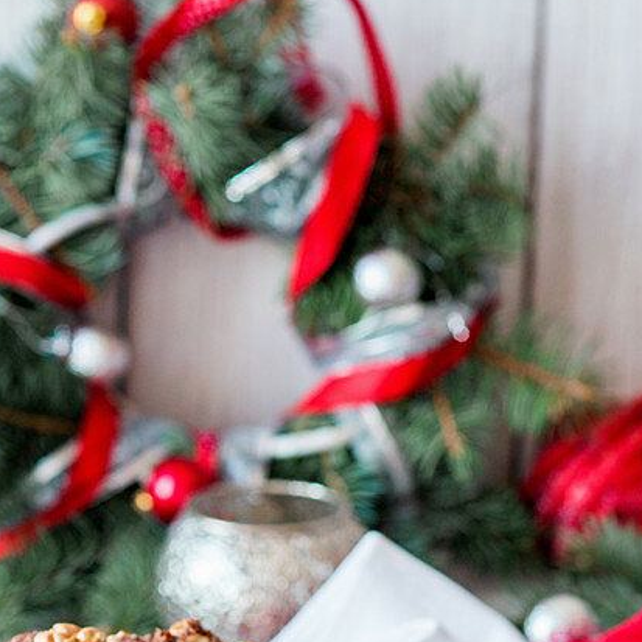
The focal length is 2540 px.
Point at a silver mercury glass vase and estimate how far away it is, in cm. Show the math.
Pixel: (254, 555)
Edges: (159, 600), (350, 507)
Span in the image = sqrt((350 - 159)^2 + (600 - 507)^2) = 212 px
Physical span: about 10.4 cm
Depth = focal length * physical span / span in the image = 2540 * 10.4 / 212 = 124.6 cm
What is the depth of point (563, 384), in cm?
133.5
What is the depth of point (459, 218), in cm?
133.4
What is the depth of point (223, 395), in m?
1.456
